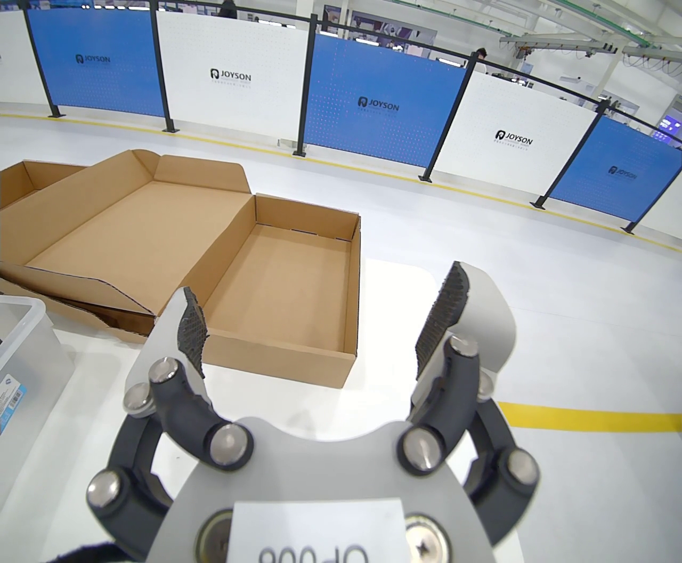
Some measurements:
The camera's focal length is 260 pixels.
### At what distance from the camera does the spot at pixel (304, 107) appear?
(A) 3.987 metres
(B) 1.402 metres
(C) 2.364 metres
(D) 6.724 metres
C

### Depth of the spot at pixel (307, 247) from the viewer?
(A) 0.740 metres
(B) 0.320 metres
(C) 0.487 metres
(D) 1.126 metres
C

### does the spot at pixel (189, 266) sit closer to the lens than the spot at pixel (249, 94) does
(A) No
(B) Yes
B

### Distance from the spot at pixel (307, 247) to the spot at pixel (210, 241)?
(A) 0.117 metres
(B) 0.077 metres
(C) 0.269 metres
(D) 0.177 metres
D

